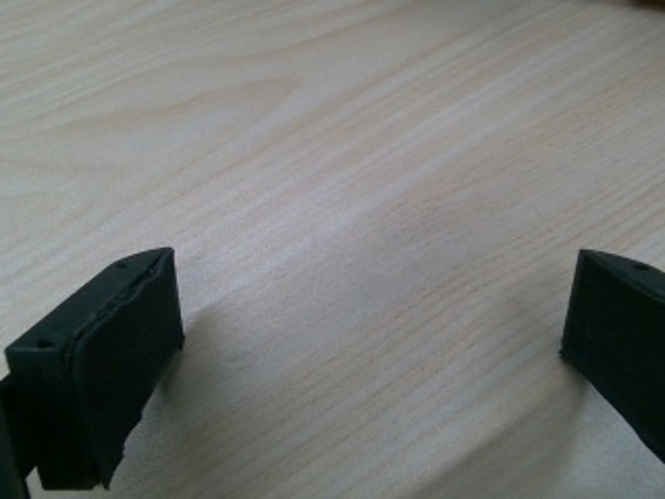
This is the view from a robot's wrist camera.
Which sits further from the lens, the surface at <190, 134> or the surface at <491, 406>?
surface at <190, 134>
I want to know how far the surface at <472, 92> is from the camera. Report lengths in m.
0.134
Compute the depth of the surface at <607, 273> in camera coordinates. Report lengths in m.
0.077
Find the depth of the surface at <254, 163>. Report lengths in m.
0.123
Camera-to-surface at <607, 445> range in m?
0.090
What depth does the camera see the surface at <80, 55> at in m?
0.144
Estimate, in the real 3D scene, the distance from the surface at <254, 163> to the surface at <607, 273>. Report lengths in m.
0.087
